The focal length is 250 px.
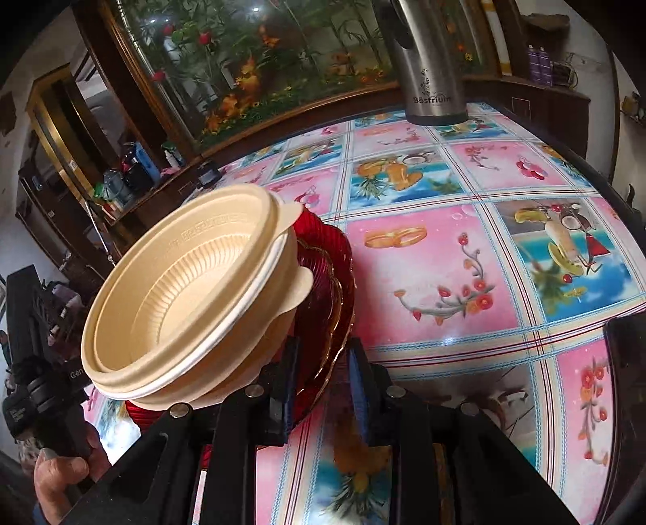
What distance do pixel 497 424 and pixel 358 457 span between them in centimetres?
7.8

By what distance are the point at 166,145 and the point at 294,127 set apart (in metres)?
0.850

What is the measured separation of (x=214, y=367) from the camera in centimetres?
8.8

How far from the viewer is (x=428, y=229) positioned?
7.70 inches

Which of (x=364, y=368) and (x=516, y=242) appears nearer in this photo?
(x=364, y=368)

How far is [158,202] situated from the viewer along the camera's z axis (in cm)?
132.9

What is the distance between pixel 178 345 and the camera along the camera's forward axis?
80 millimetres

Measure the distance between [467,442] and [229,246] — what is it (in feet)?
0.576

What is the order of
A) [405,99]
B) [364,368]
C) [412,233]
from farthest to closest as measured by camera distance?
[405,99]
[412,233]
[364,368]

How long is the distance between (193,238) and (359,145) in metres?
0.315

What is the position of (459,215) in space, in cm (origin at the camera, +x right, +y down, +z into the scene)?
(12.5, -5.7, 19.2)

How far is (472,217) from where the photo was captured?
18.5 centimetres

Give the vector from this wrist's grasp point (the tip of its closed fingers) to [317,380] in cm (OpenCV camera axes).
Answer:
(-0.2, 1.4, -1.3)

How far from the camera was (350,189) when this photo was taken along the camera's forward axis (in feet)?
0.920

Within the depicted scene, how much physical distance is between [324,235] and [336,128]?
42.6 cm

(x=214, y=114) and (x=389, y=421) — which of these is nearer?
(x=389, y=421)

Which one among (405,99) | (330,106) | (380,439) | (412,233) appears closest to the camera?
(380,439)

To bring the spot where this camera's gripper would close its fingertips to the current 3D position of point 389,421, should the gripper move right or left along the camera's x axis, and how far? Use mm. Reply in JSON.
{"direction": "right", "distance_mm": 21}

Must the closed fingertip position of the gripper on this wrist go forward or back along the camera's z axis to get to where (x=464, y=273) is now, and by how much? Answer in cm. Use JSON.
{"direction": "forward", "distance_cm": 2.7}

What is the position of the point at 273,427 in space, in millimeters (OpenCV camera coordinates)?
(-15, 47, 68)

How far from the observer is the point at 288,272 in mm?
109

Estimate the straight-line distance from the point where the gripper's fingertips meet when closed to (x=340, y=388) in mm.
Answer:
33

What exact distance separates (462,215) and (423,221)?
0.125 ft

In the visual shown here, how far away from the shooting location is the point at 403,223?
0.689ft

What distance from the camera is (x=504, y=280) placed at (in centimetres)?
13.9

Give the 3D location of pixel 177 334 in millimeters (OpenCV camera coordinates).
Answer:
(-53, 21, 81)
